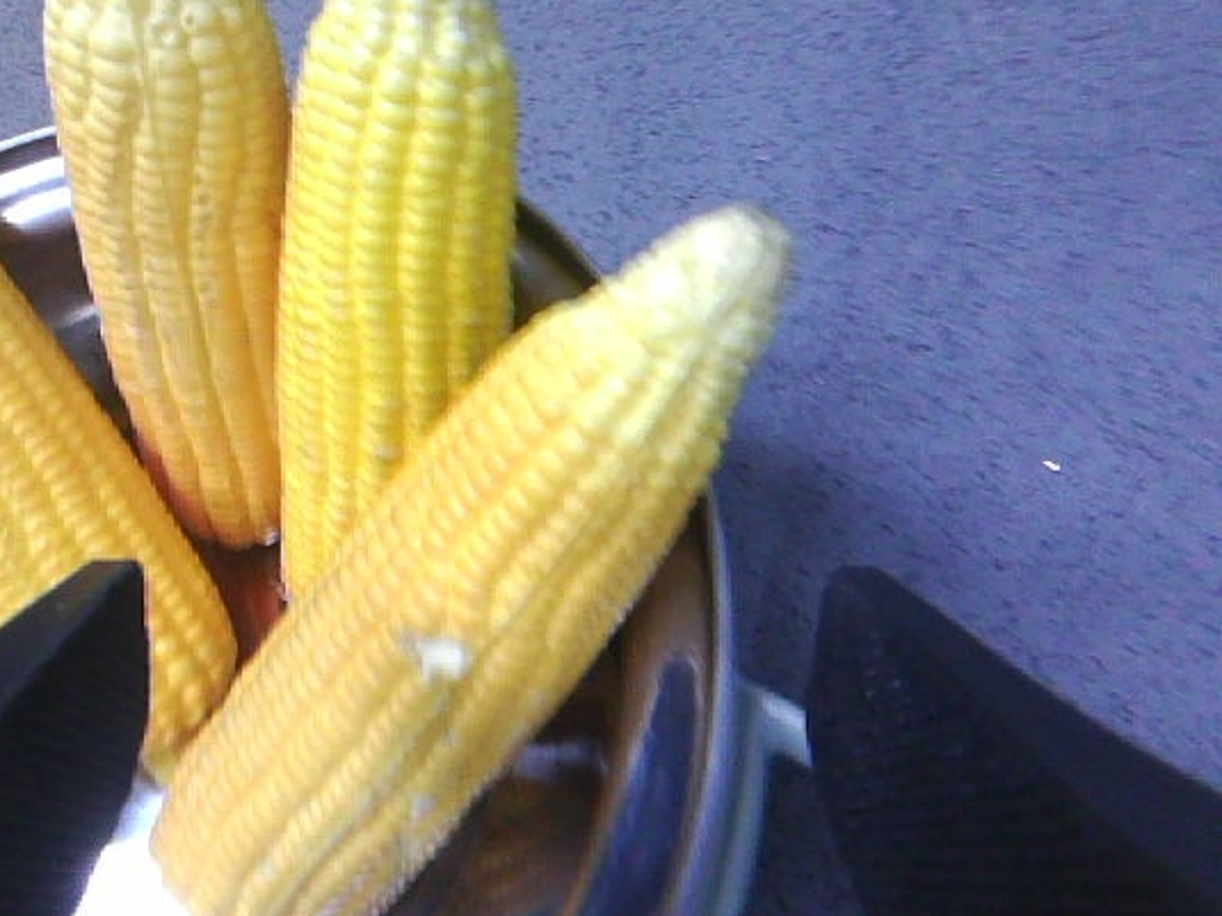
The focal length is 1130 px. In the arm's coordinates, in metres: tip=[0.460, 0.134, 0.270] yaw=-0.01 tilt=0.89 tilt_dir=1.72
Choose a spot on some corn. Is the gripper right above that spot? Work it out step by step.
Corn: pixel (478, 588)
Where the gripper would land: (582, 782)
Error right in the image ≈ -0.013 m
Error up in the image ≈ 0.027 m
Image right, in the arm's axes = (cos(yaw), sin(yaw)) = (cos(-0.01), sin(-0.01)) = (1.000, -0.010)
Image up, in the arm's axes = (-sin(yaw), cos(yaw)) = (0.010, 1.000)
Move = error right × image right + error up × image up = -0.013 × (1.000, -0.010) + 0.027 × (0.010, 1.000) = (-0.013, 0.027) m
New position = tip + move = (0.460, 0.134) + (-0.013, 0.027) = (0.447, 0.161) m
Length of the move = √((-0.013)² + 0.027²) = 0.030 m
Lined up (within 0.02 m)? 0.030 ≥ 0.02, so no
